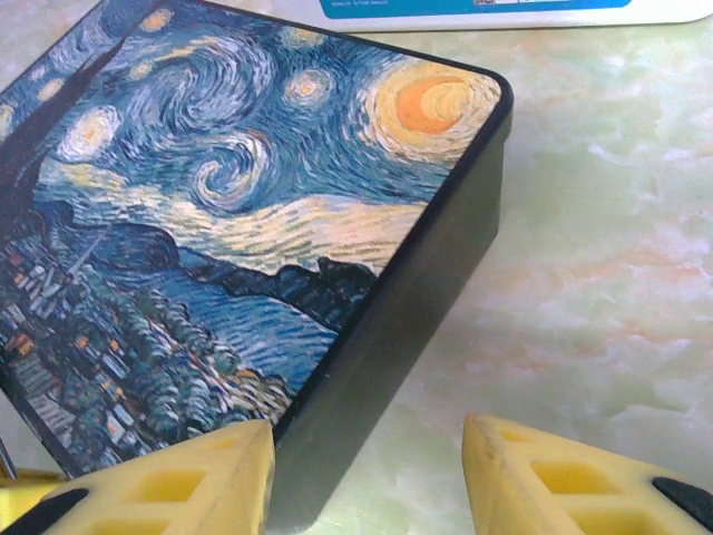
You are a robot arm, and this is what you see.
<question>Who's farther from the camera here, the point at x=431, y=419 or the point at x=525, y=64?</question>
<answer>The point at x=525, y=64 is the farther one.</answer>
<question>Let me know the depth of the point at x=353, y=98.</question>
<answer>15.7 cm from the camera.</answer>
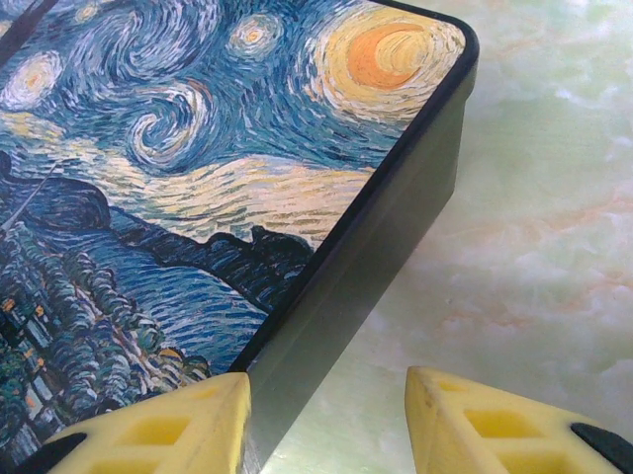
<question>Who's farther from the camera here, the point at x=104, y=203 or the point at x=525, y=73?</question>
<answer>The point at x=525, y=73 is the farther one.</answer>
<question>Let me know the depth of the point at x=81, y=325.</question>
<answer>10.7 cm from the camera.</answer>
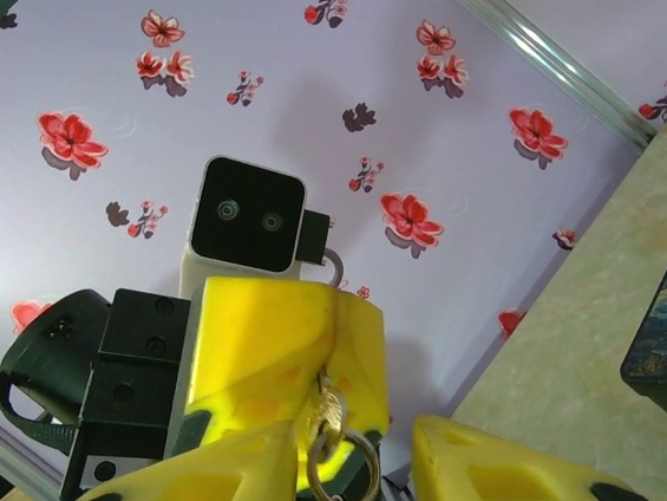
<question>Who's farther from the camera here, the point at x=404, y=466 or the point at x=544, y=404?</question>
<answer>The point at x=404, y=466 is the farther one.</answer>
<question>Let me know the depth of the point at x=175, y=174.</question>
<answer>74.6 cm from the camera.</answer>
